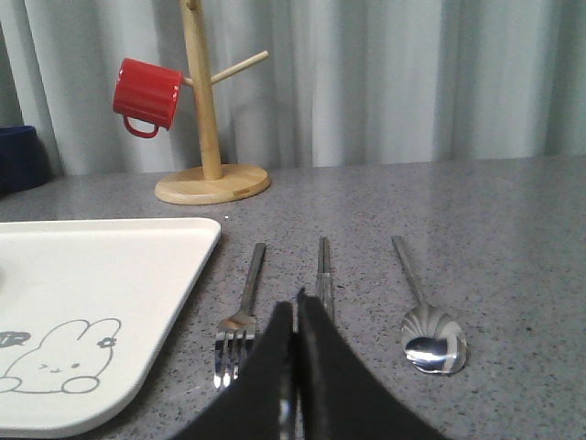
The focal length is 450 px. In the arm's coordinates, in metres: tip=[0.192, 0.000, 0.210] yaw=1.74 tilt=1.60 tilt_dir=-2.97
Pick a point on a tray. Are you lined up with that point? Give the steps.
Tray: pixel (94, 291)
Spot straight below the gripper: below the image
Gap right in the image ≈ -0.164 m
Gap up in the image ≈ 0.212 m
Image right, in the arm's axes = (cos(yaw), sin(yaw)) = (cos(1.74), sin(1.74)) = (-0.168, 0.986)
Image up, in the arm's axes = (-sin(yaw), cos(yaw)) = (-0.986, -0.168)
Move = gap right × image right + gap up × image up = -0.164 × (-0.168, 0.986) + 0.212 × (-0.986, -0.168) = (-0.181, -0.197) m
Target = tip + move = (0.192, 0.000) + (-0.181, -0.197) = (0.011, -0.197) m
Distance to move = √((-0.181)² + (-0.197)²) = 0.268 m
Lined up (within 0.02 m)? 0.268 ≥ 0.02, so no
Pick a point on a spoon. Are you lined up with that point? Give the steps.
Spoon: pixel (434, 341)
Spot straight below the gripper: below the image
Gap right in the image ≈ 0.072 m
Gap up in the image ≈ 0.124 m
Image right, in the arm's axes = (cos(yaw), sin(yaw)) = (cos(1.74), sin(1.74)) = (-0.168, 0.986)
Image up, in the arm's axes = (-sin(yaw), cos(yaw)) = (-0.986, -0.168)
Move = gap right × image right + gap up × image up = 0.072 × (-0.168, 0.986) + 0.124 × (-0.986, -0.168) = (-0.134, 0.050) m
Target = tip + move = (0.192, 0.000) + (-0.134, 0.050) = (0.058, 0.050) m
Distance to move = √((-0.134)² + 0.050²) = 0.143 m
Lined up (within 0.02 m)? 0.143 ≥ 0.02, so no
